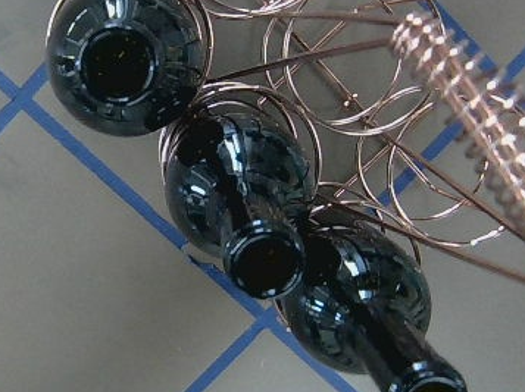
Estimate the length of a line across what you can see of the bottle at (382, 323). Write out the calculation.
Actual size ~ 5.9 cm
Endpoints: (346, 370), (421, 274)
Size in the image = sqrt((421 - 346)**2 + (370 - 274)**2) = 122 px
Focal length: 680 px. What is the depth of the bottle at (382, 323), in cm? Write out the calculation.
Depth = focal length * actual size / size in the image = 680 * 5.9 / 122 = 32.9 cm
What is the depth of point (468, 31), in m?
0.47
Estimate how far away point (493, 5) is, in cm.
47.0
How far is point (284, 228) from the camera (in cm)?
24.0
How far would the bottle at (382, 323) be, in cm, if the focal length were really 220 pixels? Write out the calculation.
Depth = focal length * actual size / size in the image = 220 * 5.9 / 122 = 10.6 cm
